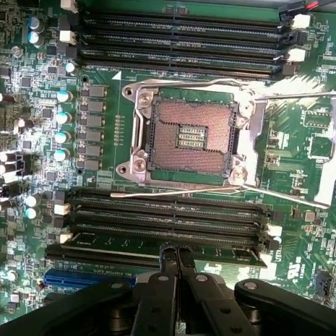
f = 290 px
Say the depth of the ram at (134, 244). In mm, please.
Looks like 197 mm.
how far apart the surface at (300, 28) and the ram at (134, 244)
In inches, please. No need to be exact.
approx 7 in
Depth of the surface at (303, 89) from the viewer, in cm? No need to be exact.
The depth is 20 cm.
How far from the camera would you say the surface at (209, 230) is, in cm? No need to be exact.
21 cm or so.
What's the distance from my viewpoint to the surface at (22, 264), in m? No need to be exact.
Roughly 0.22 m.
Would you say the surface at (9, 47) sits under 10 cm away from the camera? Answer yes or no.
no
